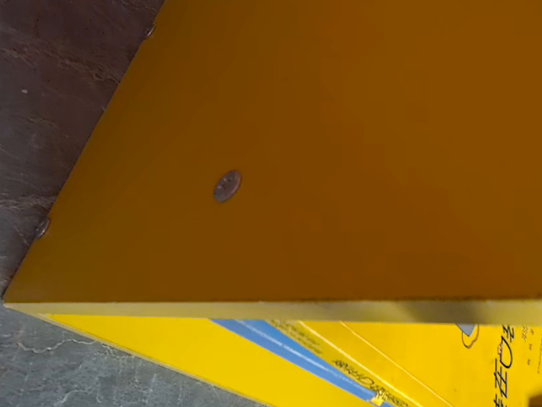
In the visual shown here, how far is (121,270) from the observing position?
16.6 centimetres

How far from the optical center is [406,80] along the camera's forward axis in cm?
11.6

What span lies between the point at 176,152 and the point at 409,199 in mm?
112

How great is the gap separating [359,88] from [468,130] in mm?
41

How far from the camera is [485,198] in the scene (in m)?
0.083

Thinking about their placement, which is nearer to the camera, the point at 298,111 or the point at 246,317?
the point at 246,317

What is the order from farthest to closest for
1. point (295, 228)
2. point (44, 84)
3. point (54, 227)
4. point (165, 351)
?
point (165, 351), point (44, 84), point (54, 227), point (295, 228)

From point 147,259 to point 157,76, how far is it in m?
0.119

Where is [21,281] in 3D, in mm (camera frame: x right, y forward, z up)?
(-110, 222, -33)

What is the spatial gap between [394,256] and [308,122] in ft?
0.188

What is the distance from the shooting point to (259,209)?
0.131 m

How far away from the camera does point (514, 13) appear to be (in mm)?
102

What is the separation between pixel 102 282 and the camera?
170 mm

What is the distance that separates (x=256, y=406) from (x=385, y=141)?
26.9cm

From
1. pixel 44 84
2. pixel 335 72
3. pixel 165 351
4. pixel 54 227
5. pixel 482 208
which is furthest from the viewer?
pixel 165 351

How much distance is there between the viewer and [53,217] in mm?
240

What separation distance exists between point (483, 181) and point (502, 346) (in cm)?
16.6

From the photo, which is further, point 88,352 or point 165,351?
point 165,351

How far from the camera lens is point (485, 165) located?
0.086 m

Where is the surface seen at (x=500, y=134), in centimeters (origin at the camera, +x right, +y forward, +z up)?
(4.7, 8.8, 1.3)

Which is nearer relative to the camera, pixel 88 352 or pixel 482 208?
pixel 482 208

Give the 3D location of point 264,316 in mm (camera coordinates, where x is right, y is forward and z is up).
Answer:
(-1, 117, -27)

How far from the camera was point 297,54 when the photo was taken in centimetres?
16.1
